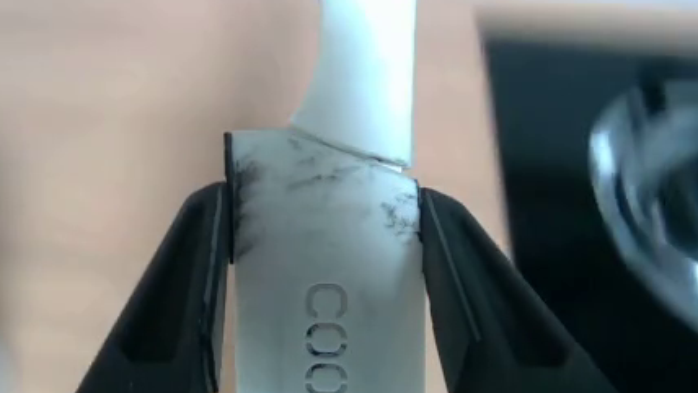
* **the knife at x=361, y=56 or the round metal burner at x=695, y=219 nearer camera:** The knife.
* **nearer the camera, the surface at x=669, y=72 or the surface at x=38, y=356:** The surface at x=38, y=356.
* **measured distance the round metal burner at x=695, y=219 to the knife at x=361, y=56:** 15.5 inches.
